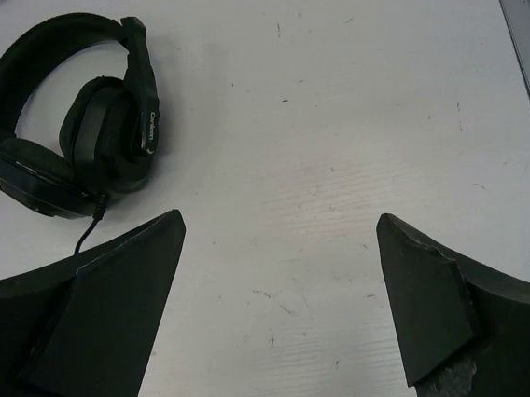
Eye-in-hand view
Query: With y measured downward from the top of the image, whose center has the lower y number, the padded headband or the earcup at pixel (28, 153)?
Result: the padded headband
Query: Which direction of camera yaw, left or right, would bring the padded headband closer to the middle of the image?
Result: left
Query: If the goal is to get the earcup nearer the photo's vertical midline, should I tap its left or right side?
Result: left
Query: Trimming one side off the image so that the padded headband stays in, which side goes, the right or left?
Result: right
